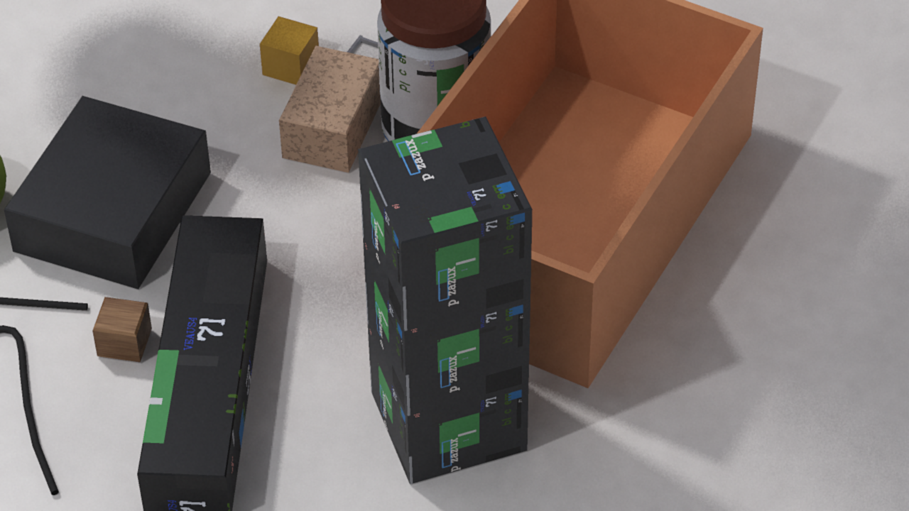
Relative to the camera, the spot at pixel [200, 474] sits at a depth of 1.30 m.
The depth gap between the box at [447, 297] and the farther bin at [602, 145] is 0.26 m.
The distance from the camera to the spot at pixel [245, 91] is 1.54 m.
